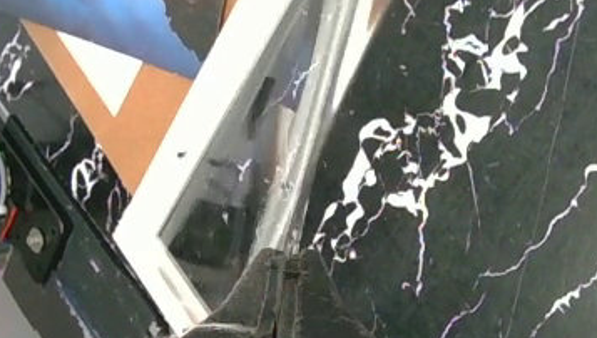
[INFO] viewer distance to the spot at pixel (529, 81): 32.0 cm.
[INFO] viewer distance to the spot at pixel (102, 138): 52.8 cm.
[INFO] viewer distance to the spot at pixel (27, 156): 60.2 cm.
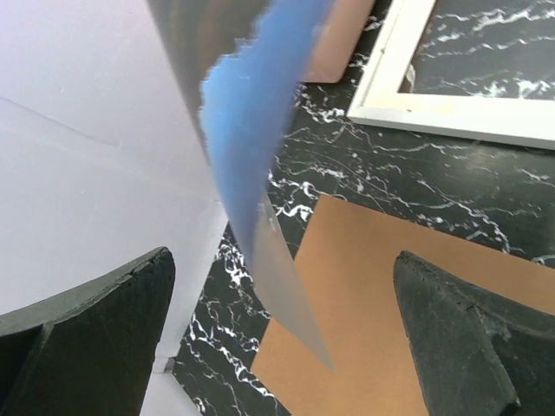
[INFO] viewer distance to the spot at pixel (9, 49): 52.9 cm.
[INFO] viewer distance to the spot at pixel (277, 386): 54.5 cm.
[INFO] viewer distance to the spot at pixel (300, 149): 65.7 cm.
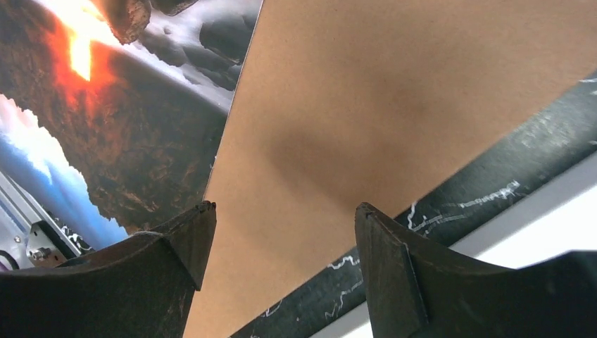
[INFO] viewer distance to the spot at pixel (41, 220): 34.7 cm.
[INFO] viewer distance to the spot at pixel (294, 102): 17.6 cm.
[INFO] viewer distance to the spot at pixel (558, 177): 13.4 cm.
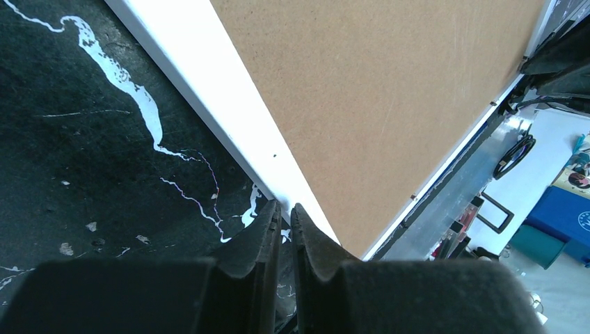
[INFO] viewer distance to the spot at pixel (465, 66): 23.5 cm.
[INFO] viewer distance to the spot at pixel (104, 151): 10.3 cm.
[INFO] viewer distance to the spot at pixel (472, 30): 21.5 cm.
